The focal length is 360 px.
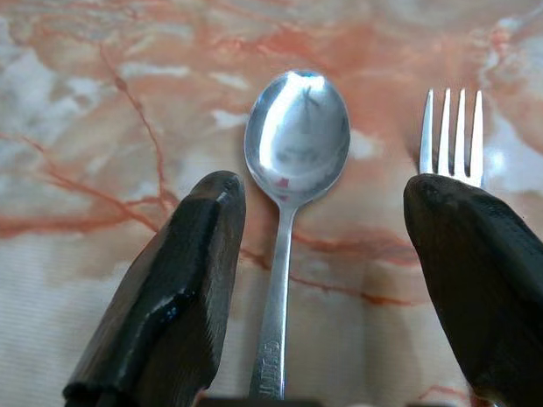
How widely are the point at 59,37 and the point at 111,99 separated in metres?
0.060

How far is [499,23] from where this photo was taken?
191mm

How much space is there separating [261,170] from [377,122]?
0.059 metres

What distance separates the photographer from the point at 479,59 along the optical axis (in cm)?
17.4

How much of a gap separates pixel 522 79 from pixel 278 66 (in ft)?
0.385

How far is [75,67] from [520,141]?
21.1 centimetres

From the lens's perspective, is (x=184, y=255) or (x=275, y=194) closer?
(x=184, y=255)

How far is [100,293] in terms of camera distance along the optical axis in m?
0.113

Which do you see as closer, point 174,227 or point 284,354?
point 174,227

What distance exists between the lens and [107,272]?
0.384 feet

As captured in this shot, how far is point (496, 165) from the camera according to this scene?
0.137m

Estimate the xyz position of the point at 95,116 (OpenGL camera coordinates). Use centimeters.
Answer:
(-8.3, 4.1, -16.1)

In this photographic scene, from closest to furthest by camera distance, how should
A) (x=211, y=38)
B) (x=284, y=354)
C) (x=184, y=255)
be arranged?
(x=184, y=255), (x=284, y=354), (x=211, y=38)

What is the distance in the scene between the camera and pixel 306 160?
5.13 inches

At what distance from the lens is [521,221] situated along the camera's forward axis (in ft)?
0.208

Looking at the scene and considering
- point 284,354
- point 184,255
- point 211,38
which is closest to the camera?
point 184,255

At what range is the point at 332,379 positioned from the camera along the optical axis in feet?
0.319

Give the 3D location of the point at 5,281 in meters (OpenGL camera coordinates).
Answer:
(-0.088, -0.026, -0.114)

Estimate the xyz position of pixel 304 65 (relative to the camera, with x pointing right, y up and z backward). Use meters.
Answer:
(0.017, 0.073, -0.183)

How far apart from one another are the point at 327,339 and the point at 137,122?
0.405 feet

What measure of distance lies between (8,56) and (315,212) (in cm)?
17.9

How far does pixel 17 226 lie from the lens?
0.127m

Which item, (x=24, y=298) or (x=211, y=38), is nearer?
(x=24, y=298)
